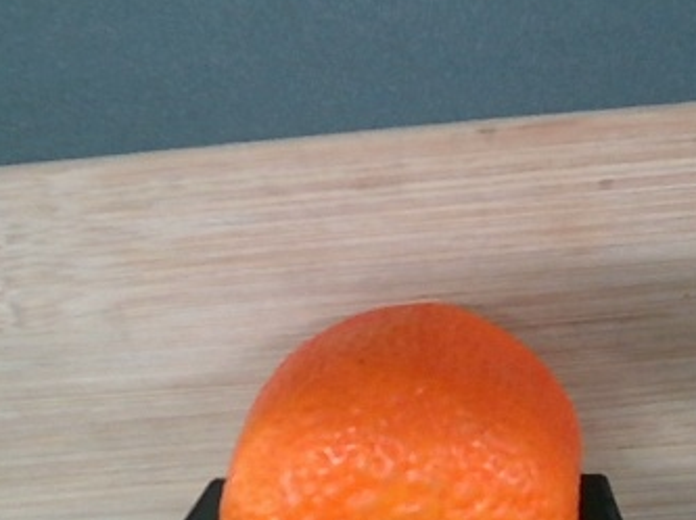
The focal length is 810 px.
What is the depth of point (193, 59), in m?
0.179
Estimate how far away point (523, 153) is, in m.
0.168
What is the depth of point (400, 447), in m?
0.123
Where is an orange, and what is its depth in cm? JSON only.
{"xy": [398, 514], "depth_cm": 12.0}
